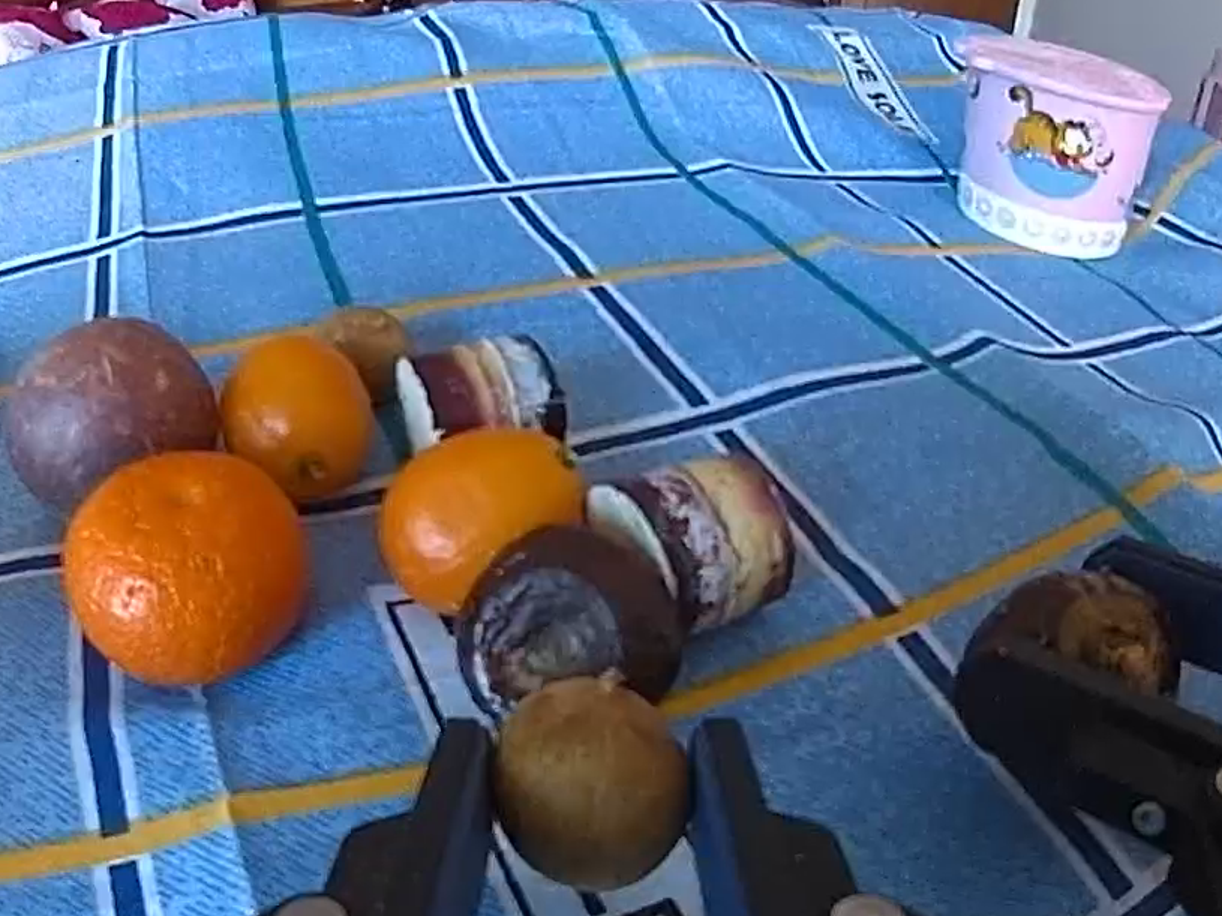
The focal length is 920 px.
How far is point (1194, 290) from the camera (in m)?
0.34
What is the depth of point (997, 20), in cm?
350.8
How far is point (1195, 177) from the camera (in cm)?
36.7
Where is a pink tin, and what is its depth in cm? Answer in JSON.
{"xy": [1060, 123], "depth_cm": 32.5}
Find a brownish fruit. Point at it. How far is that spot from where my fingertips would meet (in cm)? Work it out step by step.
Where the fingertips would meet: at (587, 755), depth ≈ 13.1 cm
Brownish fruit: at (585, 778), depth ≈ 10.8 cm
Forward = object depth - fingertip depth = 10.8 - 13.1 = -2.3 cm
Right of the fingertips ≈ 0.0 cm
Down from the fingertips ≈ -0.3 cm
Distance = sqrt(forward^2 + right^2 + down^2) = sqrt((-2.3)^2 + 0.0^2 + (-0.3)^2) = 2.3 cm
